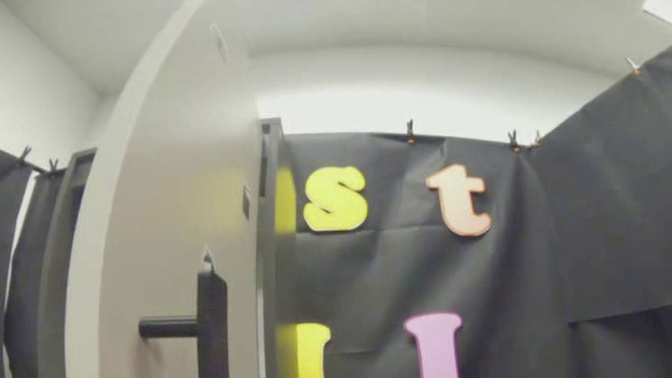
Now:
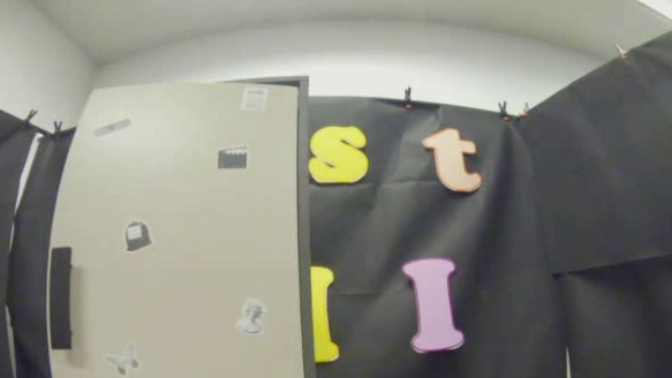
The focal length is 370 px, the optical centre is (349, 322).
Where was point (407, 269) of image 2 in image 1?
[410, 325]
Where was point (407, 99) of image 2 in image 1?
[409, 133]
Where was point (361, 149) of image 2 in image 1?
[359, 191]
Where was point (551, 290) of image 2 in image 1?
[566, 341]
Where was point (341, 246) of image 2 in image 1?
[339, 300]
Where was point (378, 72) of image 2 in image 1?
[380, 103]
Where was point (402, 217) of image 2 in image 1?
[405, 266]
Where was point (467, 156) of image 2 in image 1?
[475, 195]
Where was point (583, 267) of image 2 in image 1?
[602, 316]
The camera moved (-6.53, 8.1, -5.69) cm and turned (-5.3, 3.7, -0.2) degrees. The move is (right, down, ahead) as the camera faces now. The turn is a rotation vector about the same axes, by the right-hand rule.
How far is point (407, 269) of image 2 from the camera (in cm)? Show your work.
In image 1: (410, 325)
Lens distortion: too large to triangulate
Depth by eye ~ 99.3 cm
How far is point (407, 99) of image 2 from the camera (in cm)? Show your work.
In image 1: (409, 133)
Lens distortion: too large to triangulate
Depth by eye ~ 102.2 cm
